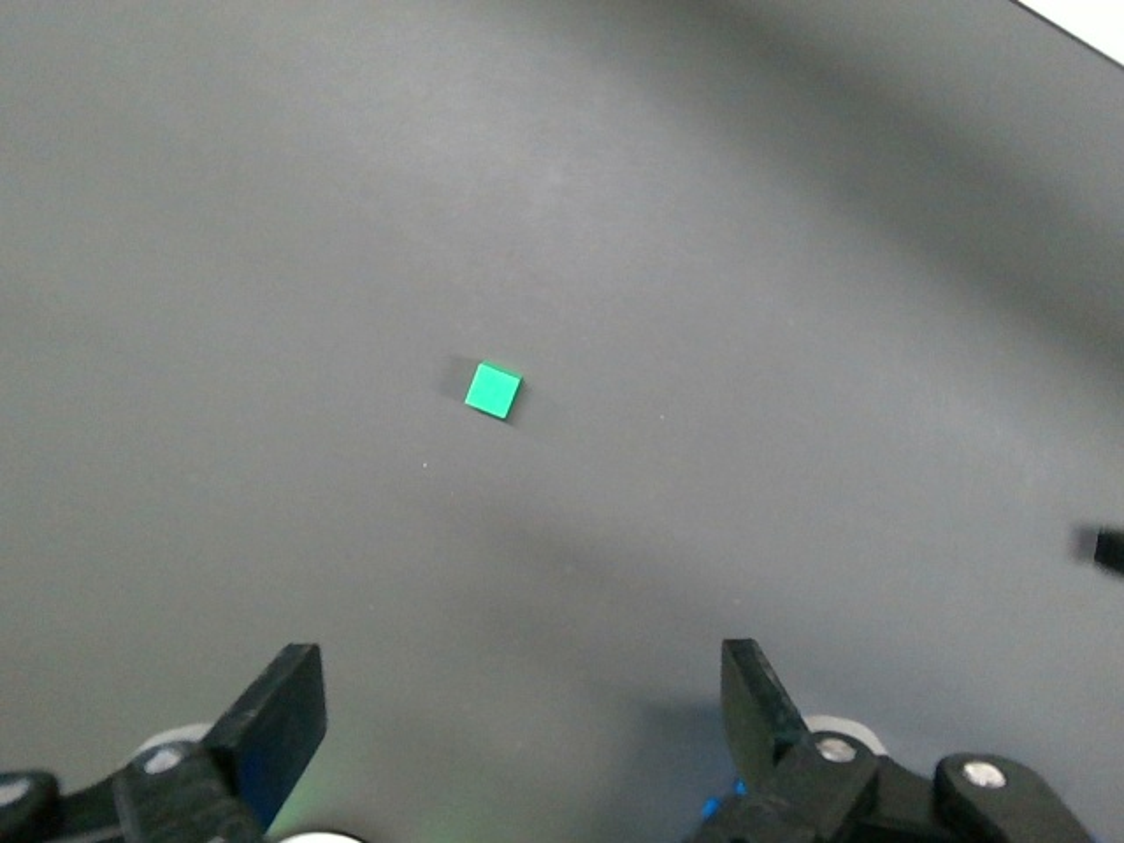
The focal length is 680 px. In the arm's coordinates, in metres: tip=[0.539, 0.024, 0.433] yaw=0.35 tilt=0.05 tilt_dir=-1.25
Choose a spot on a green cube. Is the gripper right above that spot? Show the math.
Green cube: pixel (494, 387)
Going straight down, the gripper lands at: (557, 429)
Error right in the image ≈ -0.051 m
Error up in the image ≈ 0.040 m
Image right, in the arm's axes = (cos(yaw), sin(yaw)) = (cos(0.35), sin(0.35)) = (0.939, 0.343)
Image up, in the arm's axes = (-sin(yaw), cos(yaw)) = (-0.343, 0.939)
Move = error right · image right + error up · image up = -0.051 · (0.939, 0.343) + 0.040 · (-0.343, 0.939) = (-0.062, 0.020) m
New position = tip + move = (0.539, 0.024) + (-0.062, 0.020) = (0.477, 0.044) m
Distance to move = √((-0.062)² + 0.020²) = 0.065 m
Lined up (within 0.02 m)? 0.065 ≥ 0.02, so no
